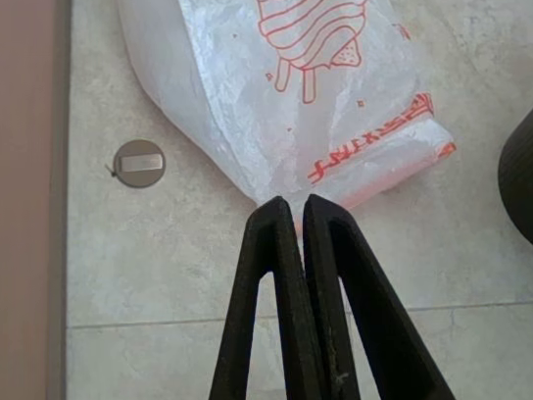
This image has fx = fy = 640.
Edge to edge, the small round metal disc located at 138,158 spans 5.7 cm.
